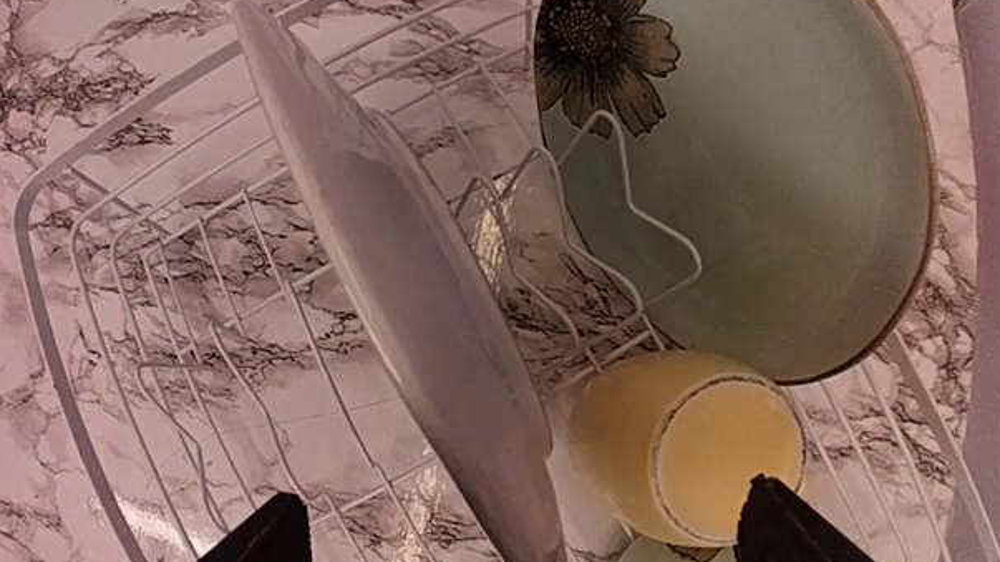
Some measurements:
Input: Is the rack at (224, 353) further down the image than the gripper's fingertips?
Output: No.
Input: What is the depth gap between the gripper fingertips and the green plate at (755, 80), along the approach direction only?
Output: Something like 0.121m.
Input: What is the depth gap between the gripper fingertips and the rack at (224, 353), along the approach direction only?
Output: Something like 0.170m.
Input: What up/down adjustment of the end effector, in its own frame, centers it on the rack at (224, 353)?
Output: For the arm to point straight at the rack at (224, 353), its up/down shift in the tool frame is 0.097m down.
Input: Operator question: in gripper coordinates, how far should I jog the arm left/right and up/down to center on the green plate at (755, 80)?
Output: To center the green plate at (755, 80) on the tool axis, the gripper moves 0.081m to the right and 0.058m up.
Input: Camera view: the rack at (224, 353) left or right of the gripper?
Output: Hmm, left.
